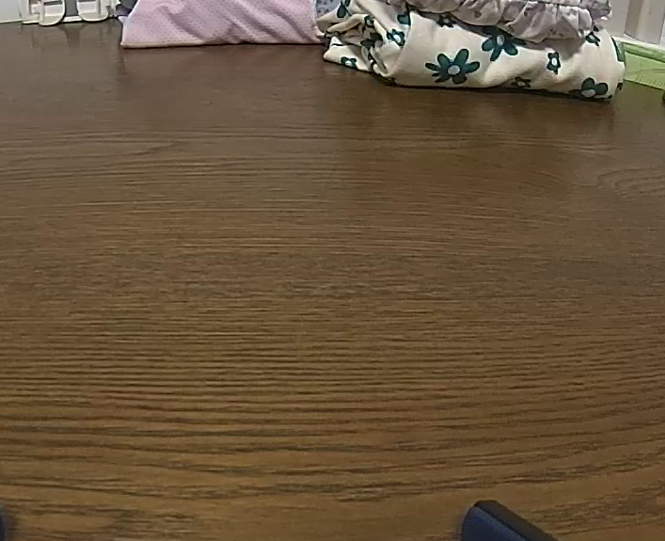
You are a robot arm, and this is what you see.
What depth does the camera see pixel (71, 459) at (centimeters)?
16.5 cm.

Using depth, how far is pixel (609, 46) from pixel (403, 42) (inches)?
6.2 in.

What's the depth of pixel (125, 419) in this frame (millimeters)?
180 mm.

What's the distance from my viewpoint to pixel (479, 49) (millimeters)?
432 mm.

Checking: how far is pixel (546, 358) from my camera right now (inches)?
8.7 in.

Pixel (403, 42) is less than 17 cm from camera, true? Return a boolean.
False

